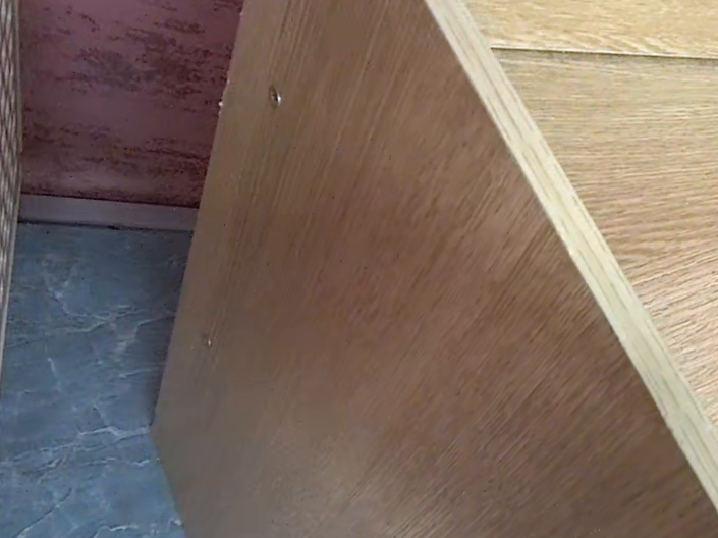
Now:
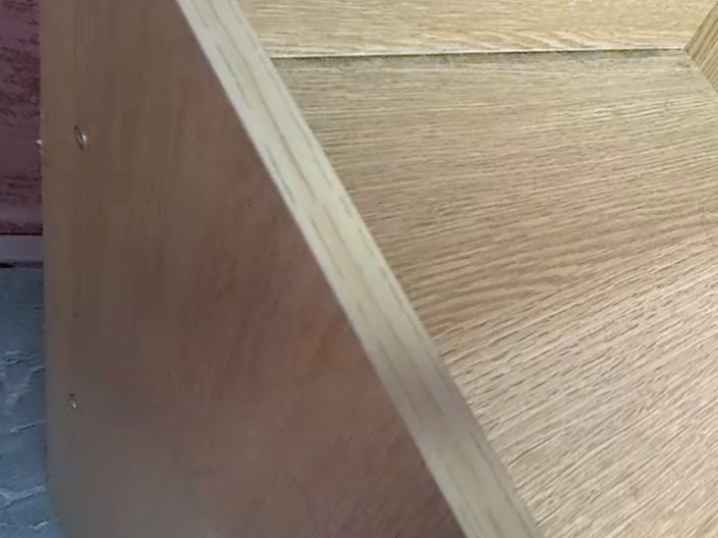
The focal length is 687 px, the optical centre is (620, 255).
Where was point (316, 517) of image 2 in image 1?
[496, 401]
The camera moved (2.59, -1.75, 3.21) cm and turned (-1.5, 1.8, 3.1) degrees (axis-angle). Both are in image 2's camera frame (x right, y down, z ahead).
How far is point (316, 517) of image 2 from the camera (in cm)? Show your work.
Match in image 1: (496, 401)
Lens distortion: small, but non-square pixels can throw off triangulation
Depth by eye ≈ 13.5 cm
